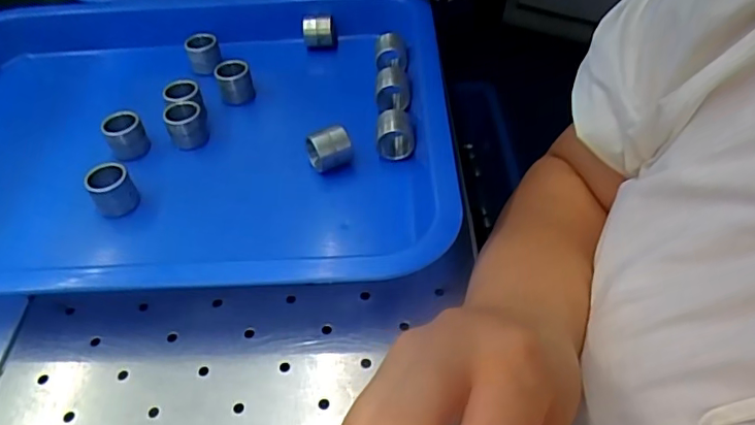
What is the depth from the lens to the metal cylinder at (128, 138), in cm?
39.7
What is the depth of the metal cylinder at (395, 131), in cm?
37.7
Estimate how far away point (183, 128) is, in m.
0.390
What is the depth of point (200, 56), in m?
0.454
